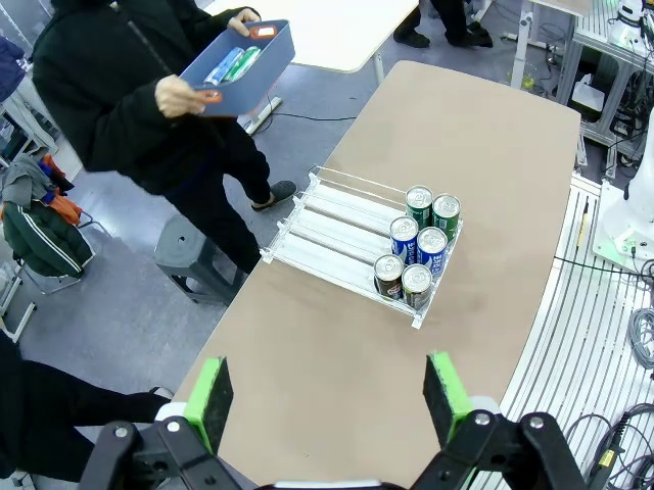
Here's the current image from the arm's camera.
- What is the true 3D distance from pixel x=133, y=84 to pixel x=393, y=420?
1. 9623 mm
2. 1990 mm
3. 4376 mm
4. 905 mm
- 4
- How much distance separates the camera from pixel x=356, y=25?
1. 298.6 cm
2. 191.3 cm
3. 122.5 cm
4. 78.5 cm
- 3
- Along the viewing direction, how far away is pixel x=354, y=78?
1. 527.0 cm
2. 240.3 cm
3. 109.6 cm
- 2
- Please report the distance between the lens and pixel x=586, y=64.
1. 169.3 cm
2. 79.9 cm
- 1
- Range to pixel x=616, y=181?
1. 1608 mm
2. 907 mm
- 1
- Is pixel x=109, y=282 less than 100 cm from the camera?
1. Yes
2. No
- 2
